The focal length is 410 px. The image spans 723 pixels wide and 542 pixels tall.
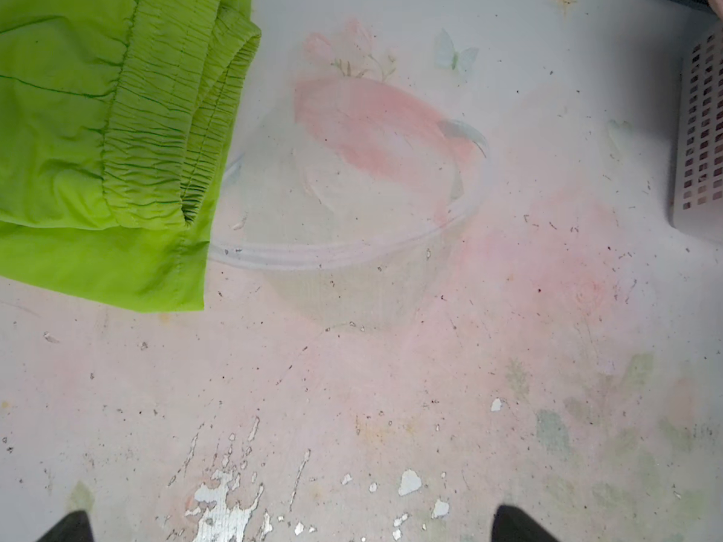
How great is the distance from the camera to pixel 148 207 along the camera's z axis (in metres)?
0.227

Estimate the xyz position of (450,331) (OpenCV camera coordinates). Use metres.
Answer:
(0.072, 0.050, 0.365)

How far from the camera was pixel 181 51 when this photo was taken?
248 mm

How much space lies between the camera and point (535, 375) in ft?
1.317

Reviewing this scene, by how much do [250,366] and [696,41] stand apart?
575mm

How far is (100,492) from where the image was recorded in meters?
0.236

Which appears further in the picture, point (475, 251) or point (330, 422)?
point (475, 251)

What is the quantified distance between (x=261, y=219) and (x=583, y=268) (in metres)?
0.323

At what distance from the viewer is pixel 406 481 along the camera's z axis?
0.332 meters

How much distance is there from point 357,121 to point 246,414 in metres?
0.235

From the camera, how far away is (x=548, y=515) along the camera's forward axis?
1.292ft

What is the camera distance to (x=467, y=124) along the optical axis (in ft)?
1.302

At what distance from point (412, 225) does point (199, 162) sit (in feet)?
0.595

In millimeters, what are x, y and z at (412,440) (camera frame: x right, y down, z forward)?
(38, 130, 337)

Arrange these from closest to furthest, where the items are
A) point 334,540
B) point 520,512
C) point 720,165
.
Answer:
1. point 520,512
2. point 334,540
3. point 720,165

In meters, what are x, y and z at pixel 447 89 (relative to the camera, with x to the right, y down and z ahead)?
(0.073, -0.152, 0.391)

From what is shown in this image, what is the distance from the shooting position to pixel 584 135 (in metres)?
0.461

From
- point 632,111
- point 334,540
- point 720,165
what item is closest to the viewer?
point 334,540

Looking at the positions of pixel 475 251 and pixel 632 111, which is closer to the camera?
pixel 475 251

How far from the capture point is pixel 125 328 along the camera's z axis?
0.826 feet

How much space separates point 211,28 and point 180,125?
0.212ft

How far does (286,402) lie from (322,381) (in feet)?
0.102

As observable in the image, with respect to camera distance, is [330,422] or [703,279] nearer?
[330,422]
